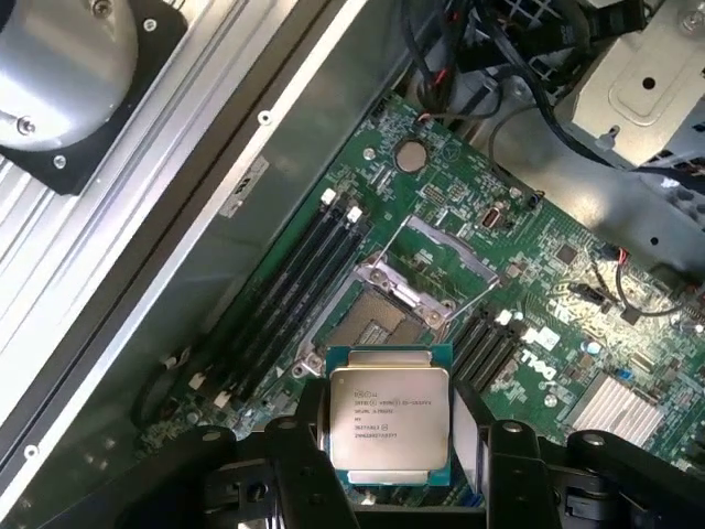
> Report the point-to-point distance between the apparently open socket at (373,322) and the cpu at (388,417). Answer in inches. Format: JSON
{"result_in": 5.8}
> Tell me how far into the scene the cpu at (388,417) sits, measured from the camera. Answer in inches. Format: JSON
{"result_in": 5.4}
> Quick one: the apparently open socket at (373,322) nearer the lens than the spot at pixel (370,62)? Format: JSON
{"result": false}
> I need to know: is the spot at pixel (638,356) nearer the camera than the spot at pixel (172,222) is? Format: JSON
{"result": false}
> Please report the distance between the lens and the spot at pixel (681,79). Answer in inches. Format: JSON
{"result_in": 8.0}
